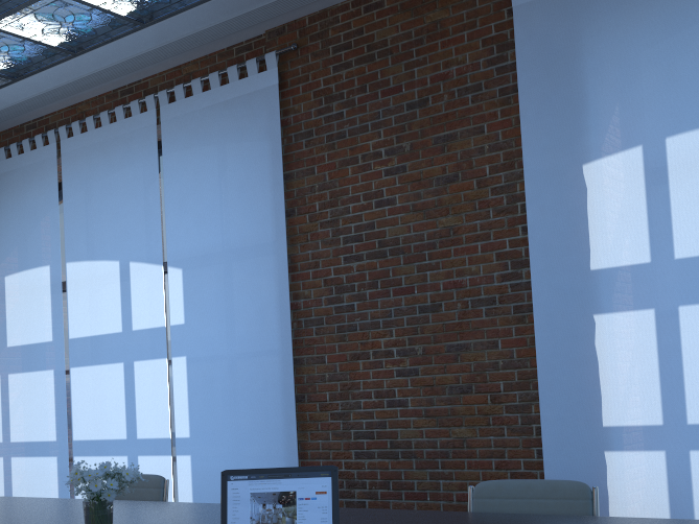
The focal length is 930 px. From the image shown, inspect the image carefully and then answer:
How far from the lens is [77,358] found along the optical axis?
779cm

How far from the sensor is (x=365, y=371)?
20.1ft

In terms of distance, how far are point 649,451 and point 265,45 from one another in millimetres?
3937

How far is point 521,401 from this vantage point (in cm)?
545

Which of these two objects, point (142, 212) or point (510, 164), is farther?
point (142, 212)

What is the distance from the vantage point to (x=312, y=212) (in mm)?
6502

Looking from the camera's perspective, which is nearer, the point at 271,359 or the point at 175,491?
the point at 271,359

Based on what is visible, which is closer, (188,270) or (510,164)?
(510,164)

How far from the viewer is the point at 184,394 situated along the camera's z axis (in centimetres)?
700

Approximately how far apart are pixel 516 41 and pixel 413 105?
31.7 inches

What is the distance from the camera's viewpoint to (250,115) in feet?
22.4

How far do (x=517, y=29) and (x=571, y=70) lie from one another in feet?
1.46

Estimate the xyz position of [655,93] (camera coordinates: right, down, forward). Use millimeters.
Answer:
(1635, -895, 5079)

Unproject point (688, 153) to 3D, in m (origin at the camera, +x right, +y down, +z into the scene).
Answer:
(1.77, -0.56, 4.94)

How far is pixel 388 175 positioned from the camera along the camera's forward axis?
615 cm

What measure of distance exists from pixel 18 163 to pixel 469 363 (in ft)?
16.2

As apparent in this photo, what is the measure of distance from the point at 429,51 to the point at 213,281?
229cm

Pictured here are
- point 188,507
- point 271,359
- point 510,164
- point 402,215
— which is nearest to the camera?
point 188,507

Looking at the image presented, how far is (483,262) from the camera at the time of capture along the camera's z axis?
5680 millimetres

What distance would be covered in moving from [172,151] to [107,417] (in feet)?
7.31

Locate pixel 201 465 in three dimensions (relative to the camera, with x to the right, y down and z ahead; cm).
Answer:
(-112, 153, 684)

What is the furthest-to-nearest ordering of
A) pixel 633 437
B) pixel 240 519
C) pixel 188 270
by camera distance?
pixel 188 270 > pixel 633 437 > pixel 240 519

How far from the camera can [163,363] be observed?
282 inches
